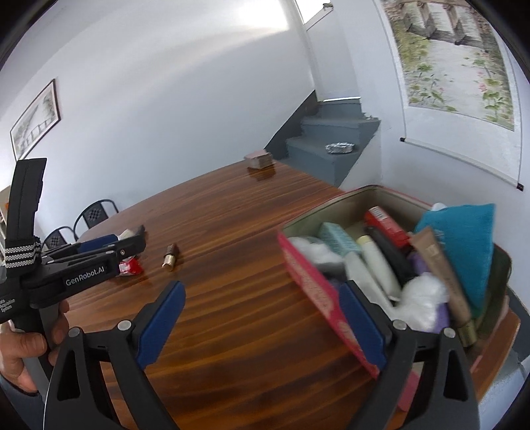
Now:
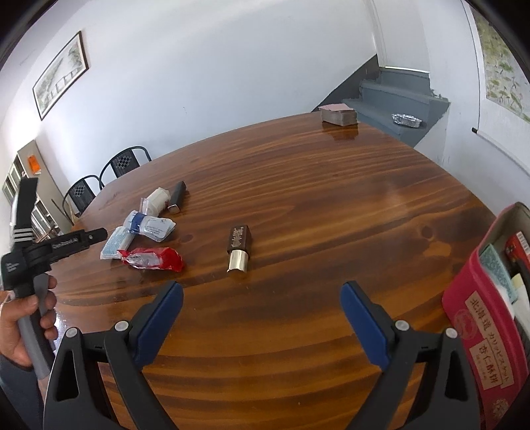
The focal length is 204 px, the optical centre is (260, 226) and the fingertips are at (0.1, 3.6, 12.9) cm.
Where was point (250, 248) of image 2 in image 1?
[177, 255]
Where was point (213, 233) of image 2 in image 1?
[159, 252]
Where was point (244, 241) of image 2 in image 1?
[173, 250]
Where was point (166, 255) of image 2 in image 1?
[132, 263]
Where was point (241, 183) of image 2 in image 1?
[179, 221]
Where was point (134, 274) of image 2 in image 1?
[112, 282]
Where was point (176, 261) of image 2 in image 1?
[137, 267]
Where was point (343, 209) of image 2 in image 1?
[233, 227]
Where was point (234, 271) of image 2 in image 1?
[166, 265]
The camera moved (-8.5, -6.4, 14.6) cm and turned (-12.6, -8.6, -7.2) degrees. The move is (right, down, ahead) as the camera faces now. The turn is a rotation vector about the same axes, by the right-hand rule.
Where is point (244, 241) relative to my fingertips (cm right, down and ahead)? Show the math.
Same point in image 1: (173, 250)
Lens distortion: small
Without the rotation = (173, 250) rotated by (12.6, 8.6, 7.2) degrees = (208, 196)
Disparity in y = 196 - 241 = -45 px
Pixels from centre = 196 - 226 = -30 px
Depth = (focal length * move down - pixels from centre * move ahead) / disparity = (204 * (-6.4) - (-30) * 14.6) / (-45) = (-1305.6 - (-438)) / (-45) = -867.6 / (-45) = 19.3 cm
Right of the camera = (x - centre x) * depth / focal length = (244 - 260) * 19.3 / 204 = -1.5 cm
Down from the camera = (y - centre y) * depth / focal length = (241 - 226) * 19.3 / 204 = 1.4 cm
Offset = (right, down, depth) - fingertips = (-1.5, 1.4, 19.3) - (0.1, 3.6, 12.9) = (-1.6, -2.2, 6.4) cm
Would the fingertips close on that exact spot? no
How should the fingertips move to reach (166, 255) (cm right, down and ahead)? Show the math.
Same point in image 1: (132, 263)
Lens distortion: large, but it mostly cancels out here
Without the rotation = (132, 263) rotated by (12.6, 8.6, 7.2) degrees = (171, 204)
Disparity in y = 204 - 255 = -51 px
Pixels from centre = 204 - 226 = -22 px
Depth = (focal length * move down - pixels from centre * move ahead) / disparity = (204 * (-6.4) - (-22) * 14.6) / (-51) = (-1305.6 - (-321.2)) / (-51) = -984.4 / (-51) = 19.3 cm
Right of the camera: about -9.7 cm
Down from the camera: about 3.0 cm
Offset = (right, down, depth) - fingertips = (-9.7, 3.0, 19.3) - (0.1, 3.6, 12.9) = (-9.8, -0.6, 6.4) cm
Would the fingertips close on that exact spot? no
